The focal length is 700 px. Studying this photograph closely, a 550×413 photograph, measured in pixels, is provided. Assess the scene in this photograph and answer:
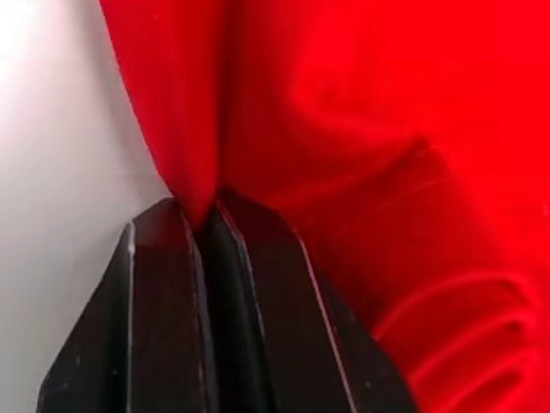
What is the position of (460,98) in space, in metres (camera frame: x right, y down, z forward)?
(0.027, -0.016, 0.110)

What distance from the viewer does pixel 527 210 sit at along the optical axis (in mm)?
108

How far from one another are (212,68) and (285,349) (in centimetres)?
4.4

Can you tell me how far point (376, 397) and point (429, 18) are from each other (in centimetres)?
6.6

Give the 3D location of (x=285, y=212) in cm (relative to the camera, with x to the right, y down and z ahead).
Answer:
(0.1, 0.1, 9.6)

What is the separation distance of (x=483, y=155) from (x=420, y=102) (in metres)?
0.012

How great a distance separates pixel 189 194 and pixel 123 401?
35 millimetres

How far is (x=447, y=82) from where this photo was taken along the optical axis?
0.110 m

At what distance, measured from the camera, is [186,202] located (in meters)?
0.092

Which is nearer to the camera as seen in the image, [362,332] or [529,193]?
[362,332]

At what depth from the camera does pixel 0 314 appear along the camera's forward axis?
8.9 centimetres

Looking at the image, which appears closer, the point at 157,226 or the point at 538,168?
the point at 157,226

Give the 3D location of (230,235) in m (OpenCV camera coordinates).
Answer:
(-0.005, 0.003, 0.080)

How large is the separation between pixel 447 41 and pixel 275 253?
0.053 m

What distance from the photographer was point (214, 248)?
8.4 centimetres

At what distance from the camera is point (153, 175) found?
0.092m

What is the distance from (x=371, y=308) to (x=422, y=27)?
45mm

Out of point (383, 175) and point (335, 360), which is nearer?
point (335, 360)

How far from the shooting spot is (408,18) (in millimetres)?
109

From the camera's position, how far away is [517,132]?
0.111 m

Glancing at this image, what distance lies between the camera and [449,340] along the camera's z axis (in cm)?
9.3
